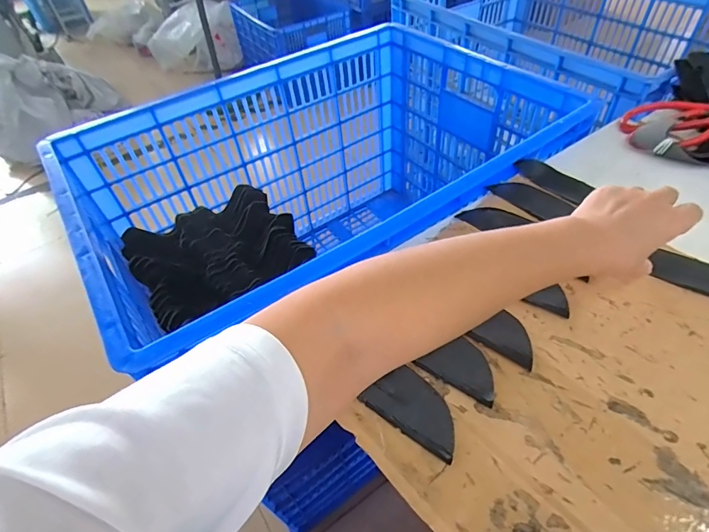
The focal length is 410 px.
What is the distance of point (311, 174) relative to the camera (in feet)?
2.974

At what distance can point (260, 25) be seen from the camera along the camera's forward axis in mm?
2406

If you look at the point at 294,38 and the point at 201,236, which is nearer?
the point at 201,236

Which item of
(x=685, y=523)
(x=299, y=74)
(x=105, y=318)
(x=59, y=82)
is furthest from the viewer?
(x=59, y=82)

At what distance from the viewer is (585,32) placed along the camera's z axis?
1079mm

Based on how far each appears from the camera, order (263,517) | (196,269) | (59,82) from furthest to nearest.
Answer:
(59,82) > (263,517) > (196,269)

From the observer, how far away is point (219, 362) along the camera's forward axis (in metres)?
0.181

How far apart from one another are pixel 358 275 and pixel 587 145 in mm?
473

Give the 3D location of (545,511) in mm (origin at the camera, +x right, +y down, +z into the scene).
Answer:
(125, 160, 268)

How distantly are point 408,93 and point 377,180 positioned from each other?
9.50 inches

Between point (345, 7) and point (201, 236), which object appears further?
point (345, 7)

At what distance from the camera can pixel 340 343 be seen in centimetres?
21.4

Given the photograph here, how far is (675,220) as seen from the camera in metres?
0.324

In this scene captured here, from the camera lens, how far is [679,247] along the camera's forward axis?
413 millimetres

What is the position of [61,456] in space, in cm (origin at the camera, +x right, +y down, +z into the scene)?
(-9.9, 6.4, 13.9)

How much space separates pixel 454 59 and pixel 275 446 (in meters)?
0.728

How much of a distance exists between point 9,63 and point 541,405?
2619 millimetres

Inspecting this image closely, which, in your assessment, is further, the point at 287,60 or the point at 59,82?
the point at 59,82

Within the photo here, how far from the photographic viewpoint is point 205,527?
0.534 feet

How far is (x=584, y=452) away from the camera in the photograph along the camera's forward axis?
28.9 centimetres

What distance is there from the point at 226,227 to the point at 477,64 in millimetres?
525

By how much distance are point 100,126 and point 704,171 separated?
0.820 meters

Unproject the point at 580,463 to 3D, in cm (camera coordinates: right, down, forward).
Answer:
(15.7, 13.7, 28.5)
